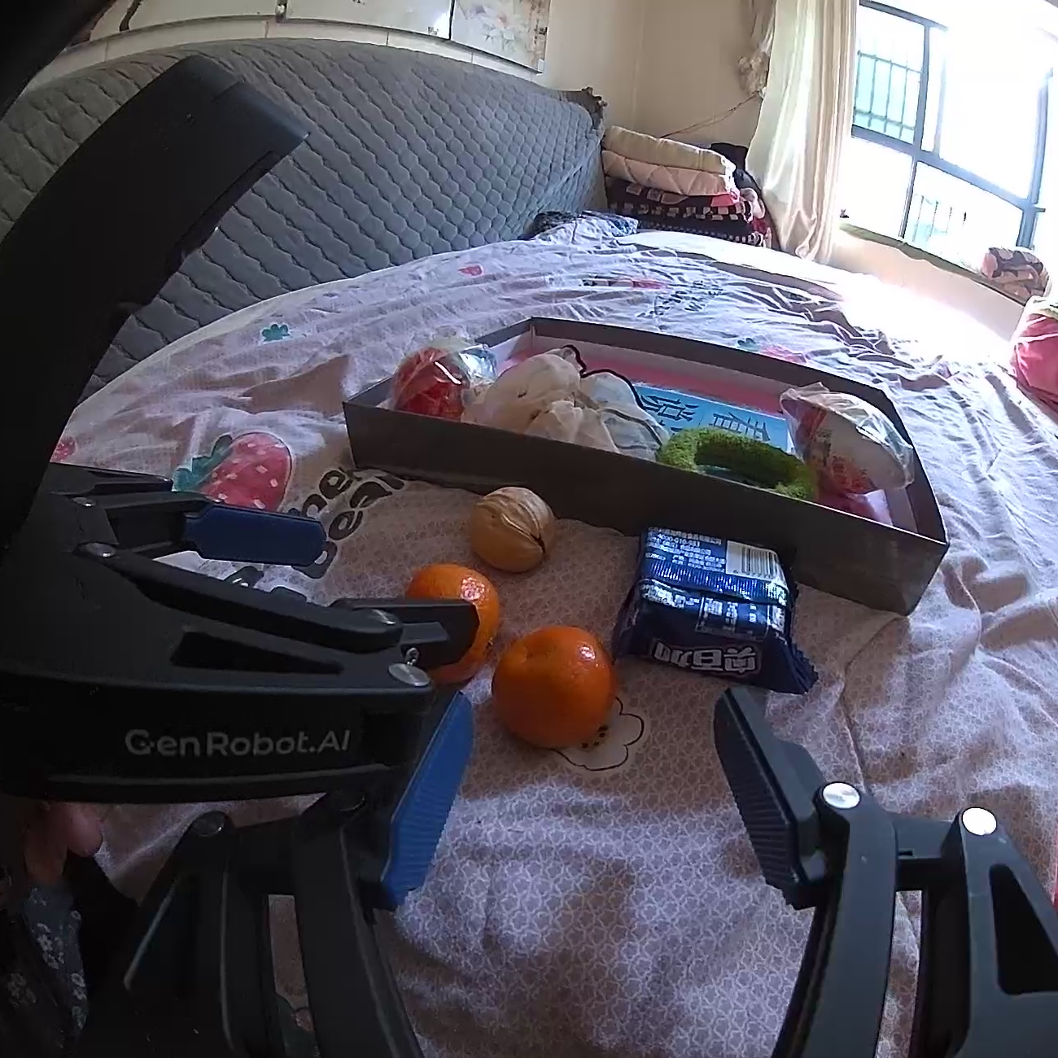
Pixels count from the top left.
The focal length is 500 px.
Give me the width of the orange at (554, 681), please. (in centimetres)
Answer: about 3.6 cm
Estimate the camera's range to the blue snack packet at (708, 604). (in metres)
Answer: about 0.152 m
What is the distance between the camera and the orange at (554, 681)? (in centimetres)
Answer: about 13.8 cm
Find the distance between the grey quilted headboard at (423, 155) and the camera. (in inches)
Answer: about 29.6 in
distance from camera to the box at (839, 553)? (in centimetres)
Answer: about 18.5 cm
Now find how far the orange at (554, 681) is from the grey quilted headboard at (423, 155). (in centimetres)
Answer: about 117.0 cm
